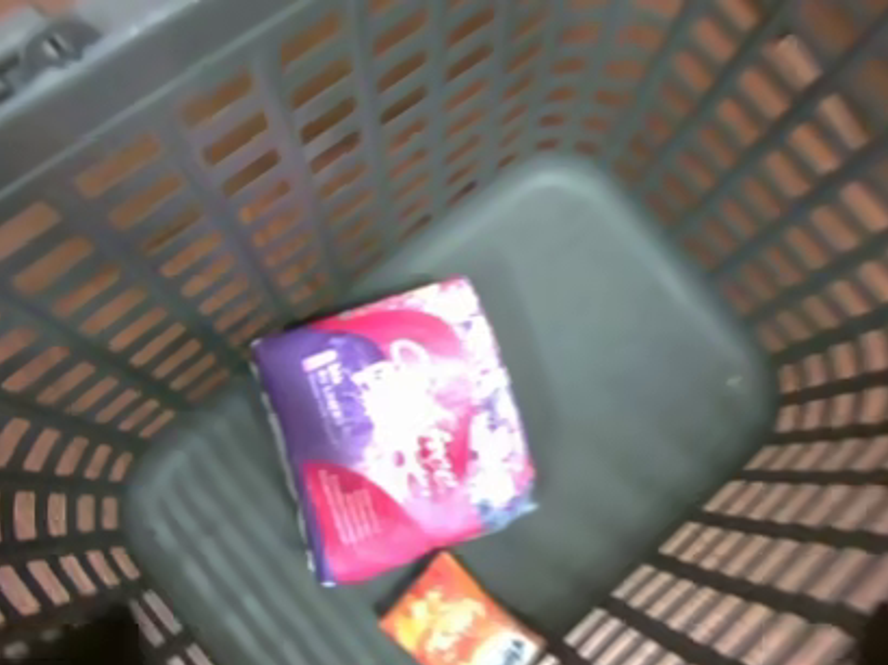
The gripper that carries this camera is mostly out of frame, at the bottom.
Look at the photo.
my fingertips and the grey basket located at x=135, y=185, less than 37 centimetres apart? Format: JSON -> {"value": true}
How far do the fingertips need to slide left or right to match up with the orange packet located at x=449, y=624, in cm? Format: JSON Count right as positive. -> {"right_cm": -2.0}
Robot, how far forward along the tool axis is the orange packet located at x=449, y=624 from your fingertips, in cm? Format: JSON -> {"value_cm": 20.5}
